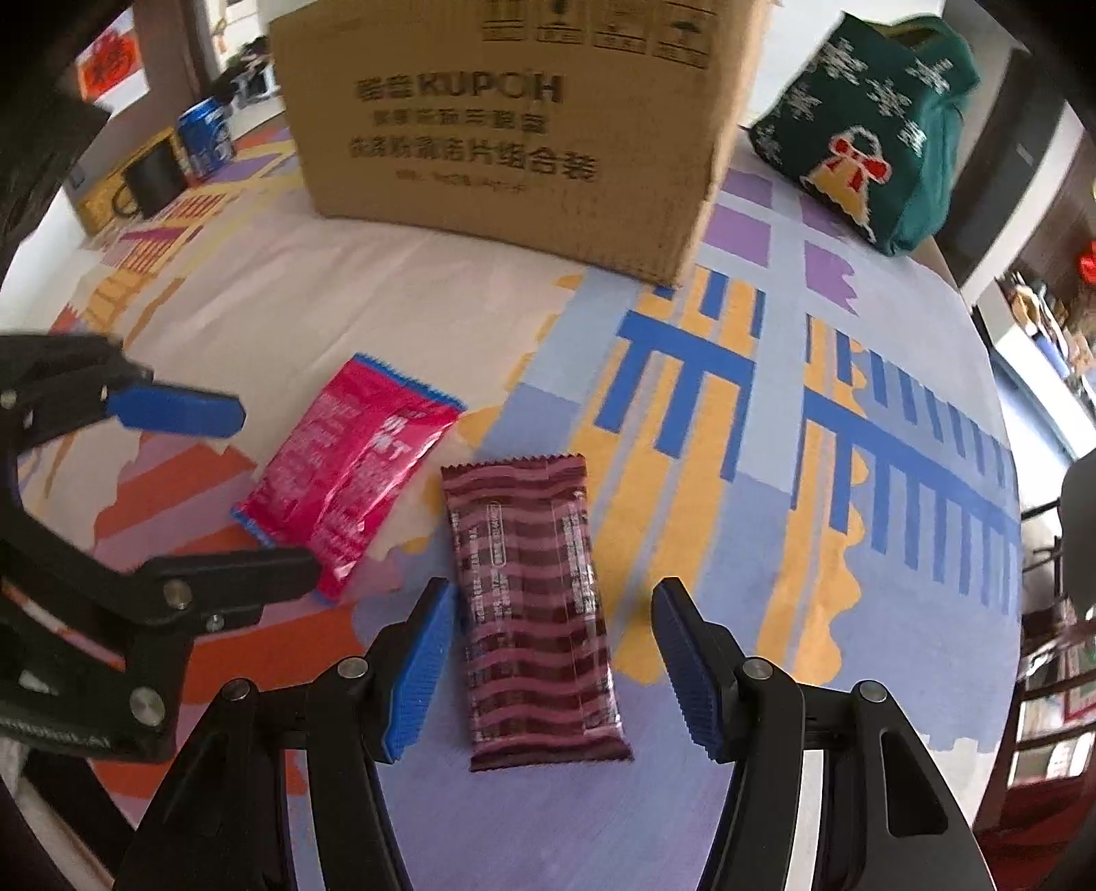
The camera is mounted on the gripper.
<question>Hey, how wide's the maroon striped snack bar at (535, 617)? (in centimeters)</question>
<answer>4.0 cm</answer>
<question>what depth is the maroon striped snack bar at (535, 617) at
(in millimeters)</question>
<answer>112 mm</answer>
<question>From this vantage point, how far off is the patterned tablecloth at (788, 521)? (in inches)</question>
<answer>5.3 in</answer>
